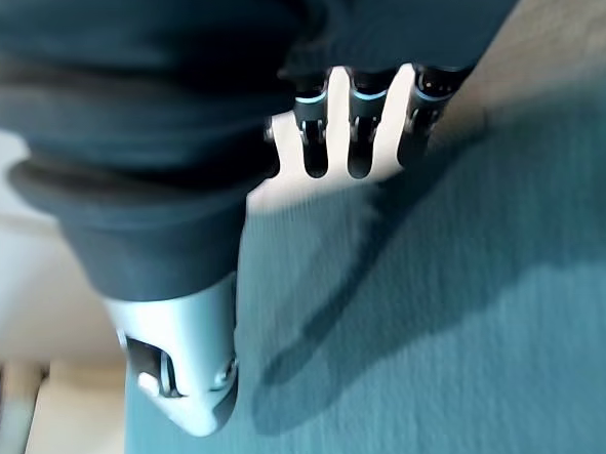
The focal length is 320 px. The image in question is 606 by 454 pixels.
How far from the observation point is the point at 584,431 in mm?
93

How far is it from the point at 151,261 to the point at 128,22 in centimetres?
4.3

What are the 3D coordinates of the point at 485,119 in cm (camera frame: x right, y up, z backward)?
(7.9, 4.6, -14.5)

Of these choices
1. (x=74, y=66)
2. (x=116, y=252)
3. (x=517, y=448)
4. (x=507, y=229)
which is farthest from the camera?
(x=507, y=229)

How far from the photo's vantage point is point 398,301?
0.15 m

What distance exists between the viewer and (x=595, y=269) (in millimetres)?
102

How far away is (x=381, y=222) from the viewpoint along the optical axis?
16.5 cm

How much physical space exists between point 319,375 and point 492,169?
124mm

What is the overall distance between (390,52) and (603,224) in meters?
0.09

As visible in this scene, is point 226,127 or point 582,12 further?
point 582,12

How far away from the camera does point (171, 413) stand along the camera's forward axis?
0.11 m

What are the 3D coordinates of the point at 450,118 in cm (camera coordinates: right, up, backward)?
(6.9, 5.1, -15.6)

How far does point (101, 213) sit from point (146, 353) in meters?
0.05

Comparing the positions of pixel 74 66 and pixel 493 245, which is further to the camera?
pixel 493 245

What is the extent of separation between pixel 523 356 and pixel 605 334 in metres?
0.02

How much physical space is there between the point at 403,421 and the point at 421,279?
5.8cm

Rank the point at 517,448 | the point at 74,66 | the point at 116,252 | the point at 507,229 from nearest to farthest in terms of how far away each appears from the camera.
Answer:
1. the point at 74,66
2. the point at 116,252
3. the point at 517,448
4. the point at 507,229

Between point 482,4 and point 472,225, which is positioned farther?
point 472,225

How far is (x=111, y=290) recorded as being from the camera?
0.248 feet

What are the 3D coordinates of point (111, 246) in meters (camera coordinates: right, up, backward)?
(-0.038, -0.004, -0.064)

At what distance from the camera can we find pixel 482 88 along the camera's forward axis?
15.1 cm

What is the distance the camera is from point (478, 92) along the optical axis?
15.1 cm

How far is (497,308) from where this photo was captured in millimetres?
118
